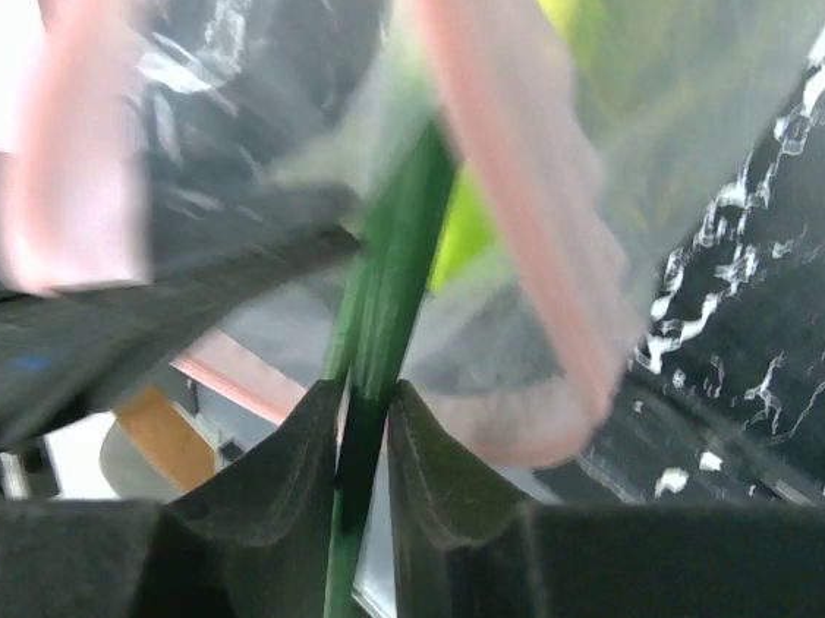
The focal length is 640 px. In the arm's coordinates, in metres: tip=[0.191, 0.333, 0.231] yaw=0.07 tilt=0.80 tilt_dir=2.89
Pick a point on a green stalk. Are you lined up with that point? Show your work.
Green stalk: at (387, 283)
Spot straight below the gripper: (707, 138)
Offset right in the image ≈ 0.010 m, after correcting for the viewing angle (in raw pixels, the point is left of the landing spot)
Offset up in the image ≈ 0.035 m, after correcting for the viewing angle (in raw pixels, the point is below the landing spot)
Image right, in the arm's axes = (cos(yaw), sin(yaw)) = (cos(0.07), sin(0.07)) = (0.998, 0.070)
Image up, in the arm's axes = (-sin(yaw), cos(yaw)) = (-0.070, 0.998)
Move = offset right × image right + offset up × image up = 0.010 × (0.998, 0.070) + 0.035 × (-0.070, 0.998) = (0.008, 0.036) m
Goal = tip + move = (0.191, 0.333) + (0.008, 0.036) = (0.199, 0.369) m
Distance to move = √(0.008² + 0.036²) = 0.037 m
Lined up (within 0.02 m)? 0.037 ≥ 0.02, so no
